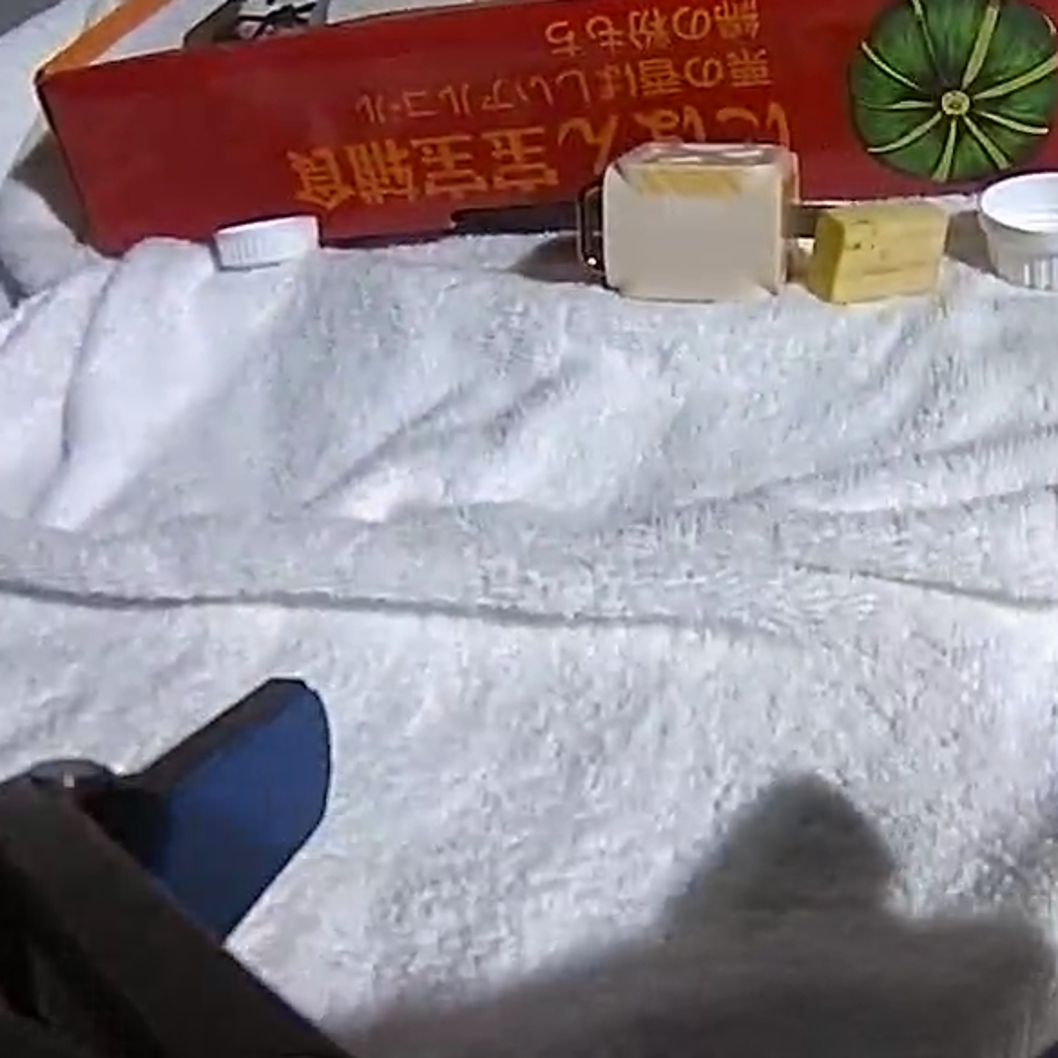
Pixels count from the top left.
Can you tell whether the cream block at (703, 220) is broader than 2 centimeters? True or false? True.
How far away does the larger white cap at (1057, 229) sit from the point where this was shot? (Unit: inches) 13 inches.
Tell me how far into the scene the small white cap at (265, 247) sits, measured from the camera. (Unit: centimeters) 35 centimeters.
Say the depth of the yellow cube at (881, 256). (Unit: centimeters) 31 centimeters.
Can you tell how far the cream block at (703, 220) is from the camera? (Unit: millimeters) 307 millimeters.
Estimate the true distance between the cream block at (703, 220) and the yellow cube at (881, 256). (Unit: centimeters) 4 centimeters.
